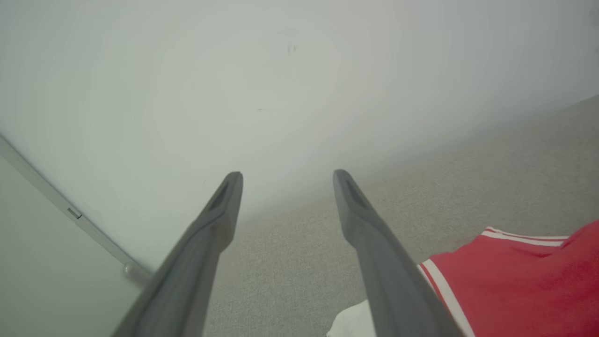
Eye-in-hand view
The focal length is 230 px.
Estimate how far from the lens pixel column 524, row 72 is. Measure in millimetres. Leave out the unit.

532

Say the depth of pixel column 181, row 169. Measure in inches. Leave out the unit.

21.9

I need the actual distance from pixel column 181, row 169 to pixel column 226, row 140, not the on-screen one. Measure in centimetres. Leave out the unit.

13.7

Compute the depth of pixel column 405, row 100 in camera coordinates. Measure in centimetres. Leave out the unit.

53.5

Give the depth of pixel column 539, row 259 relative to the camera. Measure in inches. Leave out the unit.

8.6

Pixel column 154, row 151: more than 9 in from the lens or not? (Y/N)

Y

